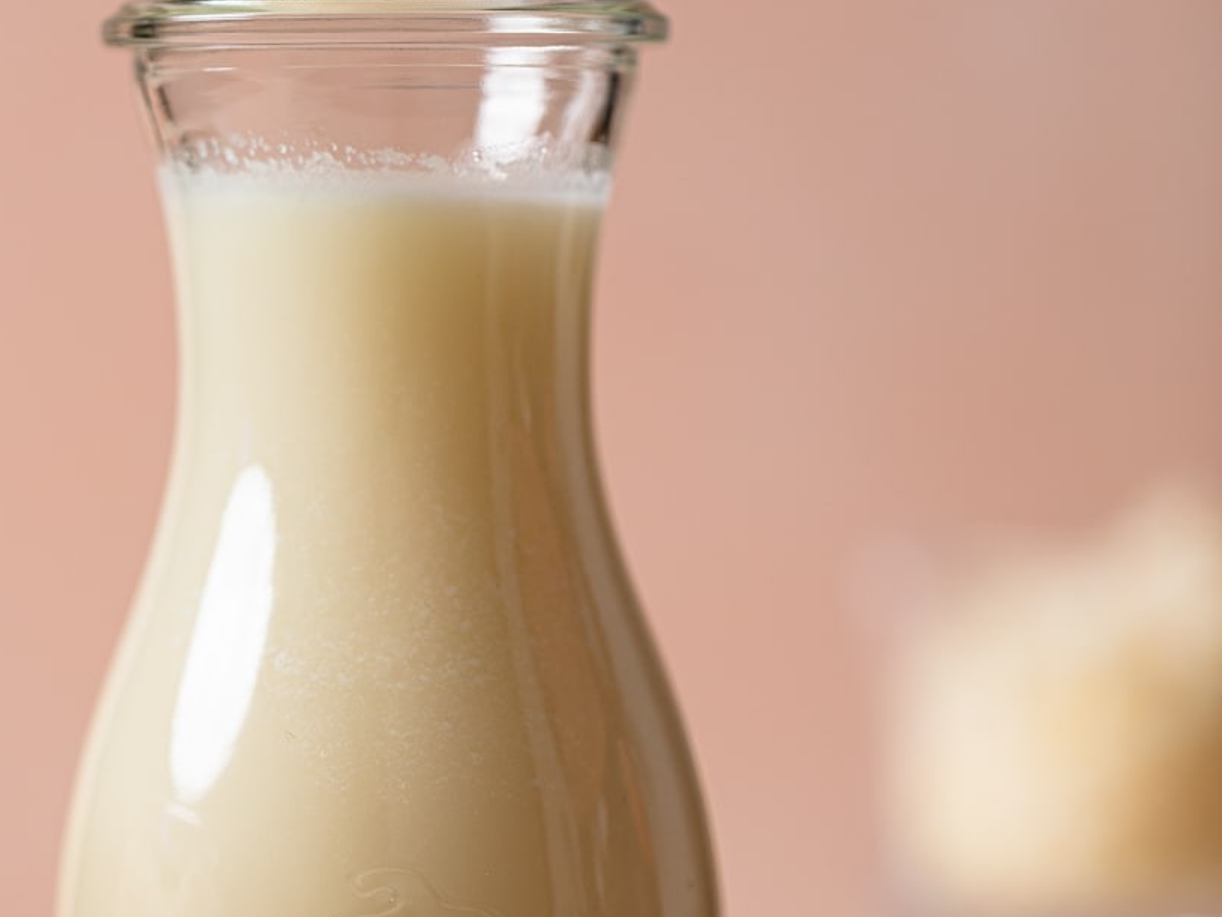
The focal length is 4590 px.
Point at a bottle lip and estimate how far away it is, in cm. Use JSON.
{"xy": [387, 20], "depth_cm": 53.6}
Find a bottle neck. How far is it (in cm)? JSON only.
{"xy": [388, 320], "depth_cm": 54.3}
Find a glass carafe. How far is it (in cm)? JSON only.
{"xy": [384, 838], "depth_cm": 53.5}
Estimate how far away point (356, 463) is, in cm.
54.5
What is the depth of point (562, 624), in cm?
54.8
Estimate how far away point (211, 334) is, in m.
0.554
